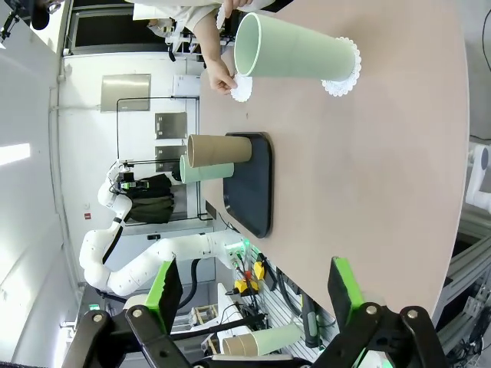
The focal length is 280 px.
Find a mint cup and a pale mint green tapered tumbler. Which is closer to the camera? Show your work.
Mint cup: at (273, 47), depth ≈ 29.2 cm
Pale mint green tapered tumbler: at (212, 174), depth ≈ 83.6 cm
Comparison: 29.2 < 83.6
Closer to the camera: mint cup
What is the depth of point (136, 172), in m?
4.278
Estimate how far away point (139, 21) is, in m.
3.835
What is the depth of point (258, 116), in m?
0.672
